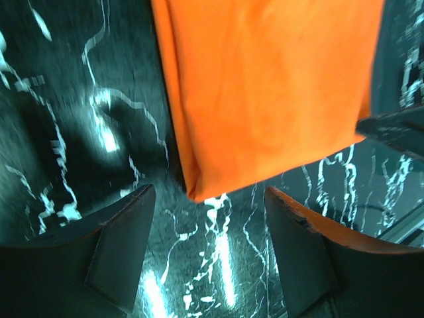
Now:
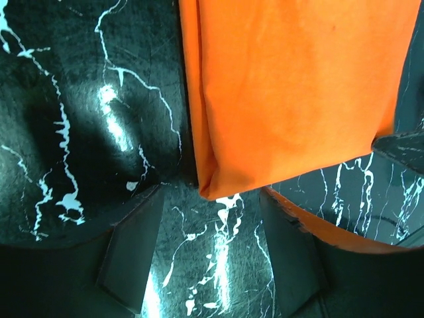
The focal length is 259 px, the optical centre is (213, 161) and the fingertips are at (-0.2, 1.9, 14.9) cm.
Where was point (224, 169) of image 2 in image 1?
[208, 174]
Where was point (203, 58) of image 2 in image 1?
[181, 75]
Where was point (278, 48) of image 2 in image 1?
[249, 60]
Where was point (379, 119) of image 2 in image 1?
[353, 117]
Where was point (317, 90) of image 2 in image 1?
[289, 95]
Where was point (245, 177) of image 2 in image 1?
[228, 179]
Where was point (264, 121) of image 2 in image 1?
[241, 127]
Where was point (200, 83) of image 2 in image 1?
[180, 97]
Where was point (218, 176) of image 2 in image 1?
[203, 180]
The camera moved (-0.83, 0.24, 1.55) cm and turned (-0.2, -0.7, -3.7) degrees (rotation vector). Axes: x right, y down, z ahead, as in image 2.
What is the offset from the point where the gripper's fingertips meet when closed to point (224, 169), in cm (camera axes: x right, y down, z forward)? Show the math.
Match in image 1: (208, 174)
Lens distortion: small
With the camera's turn undone = (208, 174) rotated by (0.2, 0.7, 3.7) degrees = (210, 173)
Shift in x = 210 - 224 = -14 px
Pixels from centre = 210 - 213 = -3 px
Depth = (focal length * move right - pixels from centre * move ahead) / shift = (259 * (-0.83) - (-3) * 1.55) / (-14) = (-214.97 - (-4.65)) / (-14) = -210.32 / (-14) = 15.0 cm
Right of the camera = (x - centre x) * depth / focal length = (224 - 213) * 15.0 / 259 = 0.6 cm
Down from the camera = (y - centre y) * depth / focal length = (169 - 161) * 15.0 / 259 = 0.5 cm
From the fingertips = (right, down, depth) - fingertips = (0.6, 0.5, 15.0) - (-0.2, 1.9, 14.9) = (0.8, -1.4, 0.1) cm
Is that point where the fingertips would close? maybe
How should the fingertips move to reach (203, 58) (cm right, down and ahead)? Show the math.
Match in image 1: (181, 75)
Lens distortion: small
With the camera's turn undone = (181, 75) rotated by (0.2, 0.7, 3.7) degrees = (190, 72)
Shift in y = 72 - 58 = 14 px
Pixels from centre = 72 - 161 = -89 px
Depth = (focal length * move down - pixels from centre * move ahead) / shift = (259 * 0.24 - (-89) * 1.55) / 14 = (62.16 - (-137.95)) / 14 = 200.11 / 14 = 14.3 cm
Right of the camera = (x - centre x) * depth / focal length = (203 - 213) * 14.3 / 259 = -0.6 cm
Down from the camera = (y - centre y) * depth / focal length = (58 - 161) * 14.3 / 259 = -5.7 cm
From the fingertips = (right, down, depth) - fingertips = (-0.6, -5.7, 14.3) - (-0.2, 1.9, 14.9) = (-0.4, -7.6, -0.6) cm
Is that point where the fingertips would close? no
